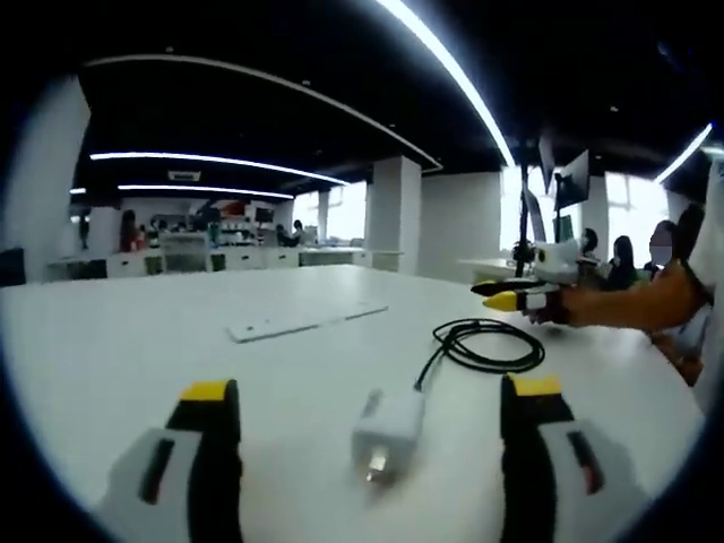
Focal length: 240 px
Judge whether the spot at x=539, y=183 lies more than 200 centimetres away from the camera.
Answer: yes
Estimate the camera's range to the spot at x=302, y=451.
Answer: 11.3 centimetres
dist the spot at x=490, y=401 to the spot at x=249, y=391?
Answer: 20.9 centimetres
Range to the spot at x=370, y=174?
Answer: 519.2 centimetres
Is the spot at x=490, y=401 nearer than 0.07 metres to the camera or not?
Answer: no
